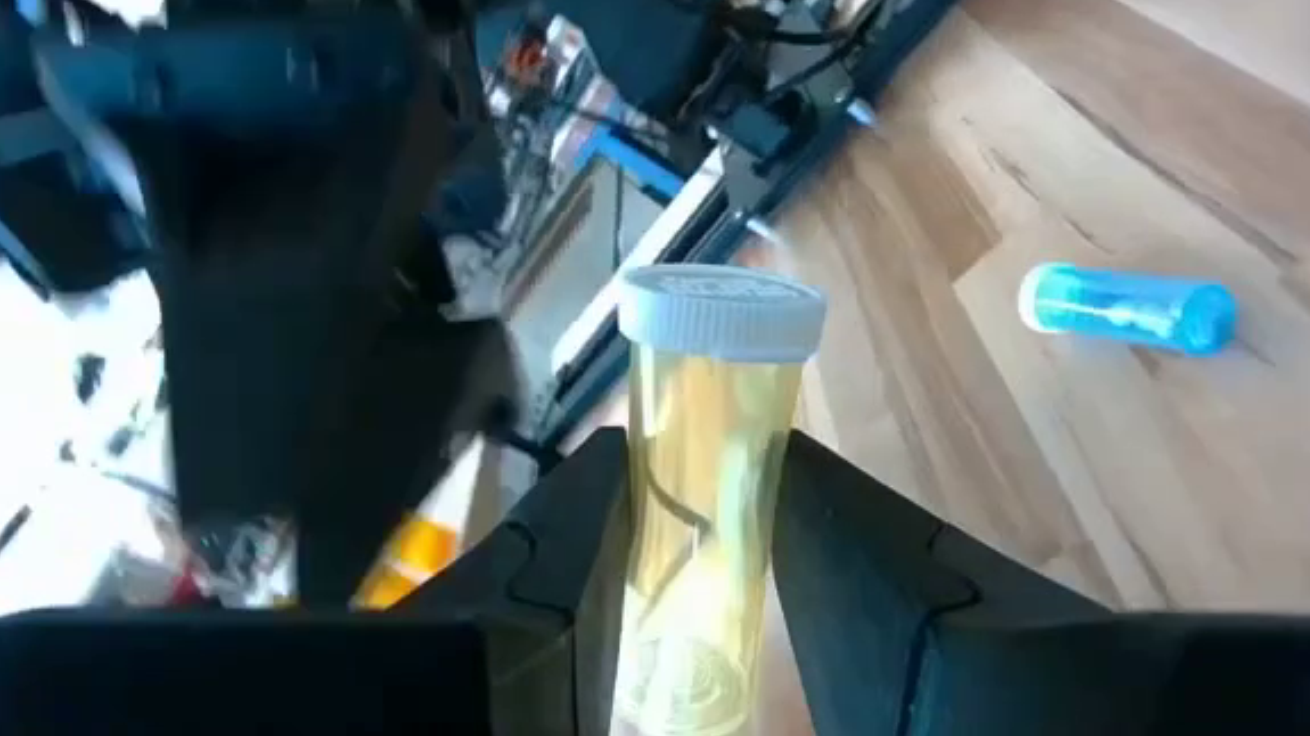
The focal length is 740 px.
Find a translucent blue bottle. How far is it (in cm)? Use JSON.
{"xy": [1163, 311], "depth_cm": 23.9}
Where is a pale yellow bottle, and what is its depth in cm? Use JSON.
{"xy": [721, 322], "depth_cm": 8.7}
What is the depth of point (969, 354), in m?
0.33
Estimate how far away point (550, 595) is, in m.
0.06
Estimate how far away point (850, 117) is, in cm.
50.0
